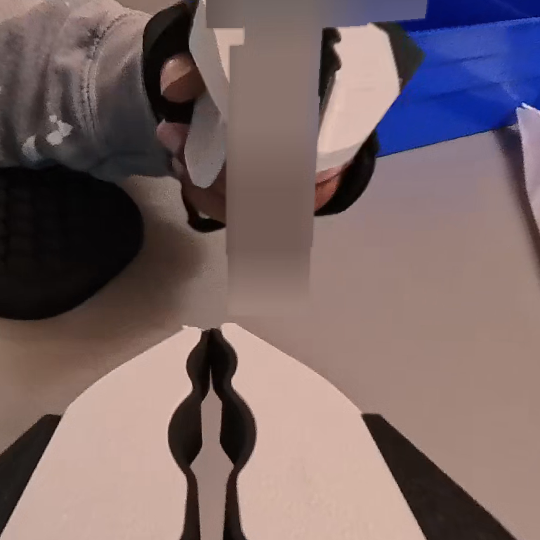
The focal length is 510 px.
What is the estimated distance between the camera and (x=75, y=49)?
0.283 metres

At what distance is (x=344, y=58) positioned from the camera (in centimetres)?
16.2

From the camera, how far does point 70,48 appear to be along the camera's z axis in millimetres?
282

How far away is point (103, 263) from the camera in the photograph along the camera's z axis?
0.288 meters

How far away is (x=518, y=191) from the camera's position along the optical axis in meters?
0.479

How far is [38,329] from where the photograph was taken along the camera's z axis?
25.9cm

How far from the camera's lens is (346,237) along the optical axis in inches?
14.94

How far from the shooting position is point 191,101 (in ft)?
0.644
